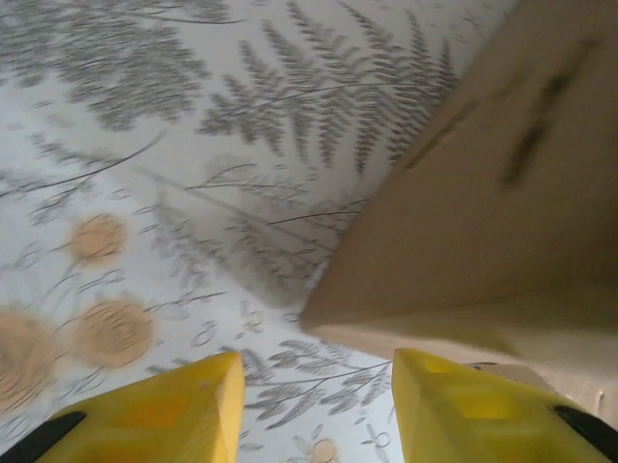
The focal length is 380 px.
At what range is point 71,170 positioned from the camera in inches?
6.12

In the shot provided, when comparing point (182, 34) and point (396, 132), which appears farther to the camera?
point (396, 132)

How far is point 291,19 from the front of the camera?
0.20 meters

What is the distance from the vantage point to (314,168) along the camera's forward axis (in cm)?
18.8

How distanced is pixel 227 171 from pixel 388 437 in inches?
5.80

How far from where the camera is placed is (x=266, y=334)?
0.553 feet

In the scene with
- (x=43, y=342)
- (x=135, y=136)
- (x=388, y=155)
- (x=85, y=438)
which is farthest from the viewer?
(x=388, y=155)

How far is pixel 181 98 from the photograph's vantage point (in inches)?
6.82

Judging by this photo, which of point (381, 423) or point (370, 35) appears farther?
point (370, 35)

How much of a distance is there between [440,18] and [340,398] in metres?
0.22

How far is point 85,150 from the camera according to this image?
158 millimetres

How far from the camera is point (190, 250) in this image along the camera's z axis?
165 mm

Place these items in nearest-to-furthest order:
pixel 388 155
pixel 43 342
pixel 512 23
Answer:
pixel 43 342
pixel 388 155
pixel 512 23

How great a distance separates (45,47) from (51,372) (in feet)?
0.44

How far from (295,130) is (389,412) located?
14.5 centimetres

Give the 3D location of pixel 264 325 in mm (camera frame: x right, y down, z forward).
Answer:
(-22, 42, 169)

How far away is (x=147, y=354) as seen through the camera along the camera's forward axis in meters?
0.15

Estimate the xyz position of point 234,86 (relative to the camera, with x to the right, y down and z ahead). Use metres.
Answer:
(-0.038, -0.071, 0.182)

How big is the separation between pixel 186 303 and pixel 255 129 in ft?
0.28

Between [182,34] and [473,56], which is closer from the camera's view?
[182,34]

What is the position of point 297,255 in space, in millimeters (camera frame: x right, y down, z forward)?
(-7, 11, 179)

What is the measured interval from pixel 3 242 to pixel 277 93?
0.439 ft

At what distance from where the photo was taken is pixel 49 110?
0.16 meters
